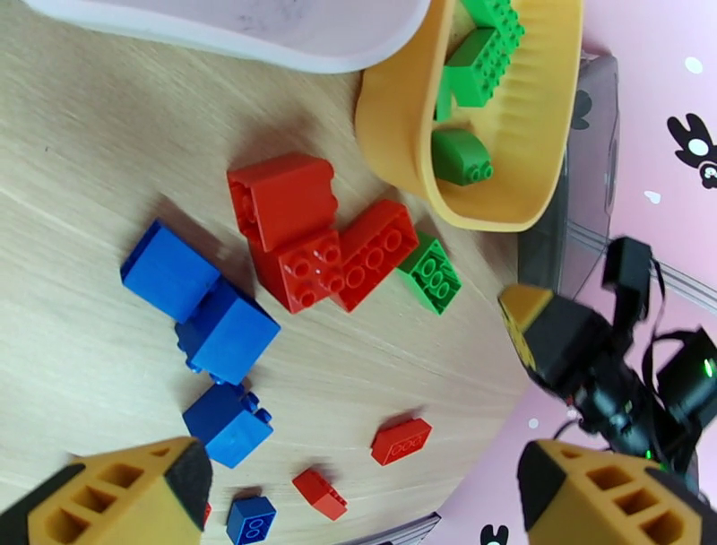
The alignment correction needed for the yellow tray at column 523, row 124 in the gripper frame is 12.5 centimetres to the right and 7.6 centimetres up.
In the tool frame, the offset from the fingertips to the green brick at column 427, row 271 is 4.4 centimetres to the right, 2.9 centimetres down and 17.6 centimetres forward.
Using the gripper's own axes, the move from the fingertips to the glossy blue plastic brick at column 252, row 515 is 8.7 centimetres to the left, 18.9 centimetres down and 7.2 centimetres forward.
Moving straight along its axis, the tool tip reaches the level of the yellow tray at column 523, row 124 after 22.1 centimetres.
